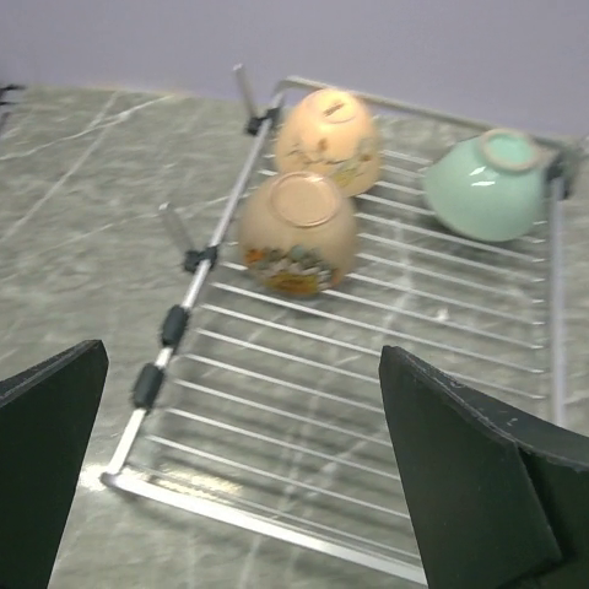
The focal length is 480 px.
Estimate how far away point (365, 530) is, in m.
0.371
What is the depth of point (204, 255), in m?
0.408
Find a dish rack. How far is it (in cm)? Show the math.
Pixel: (260, 438)
Edges: (186, 292), (564, 373)
Apparent size = √((564 − 186)² + (373 − 292)²) = 387 px
Physical size ≈ 30.4 cm
Distance = focal length × physical size / apparent size = 480 × 30.4 / 387 = 37.7 cm
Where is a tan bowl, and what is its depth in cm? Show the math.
Pixel: (329, 138)
Edges: (285, 122), (379, 156)
Apparent size = √((379 − 285)² + (156 − 122)²) = 100 px
Physical size ≈ 9.7 cm
Distance = focal length × physical size / apparent size = 480 × 9.7 / 100 = 46.6 cm
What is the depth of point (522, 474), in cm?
6.7
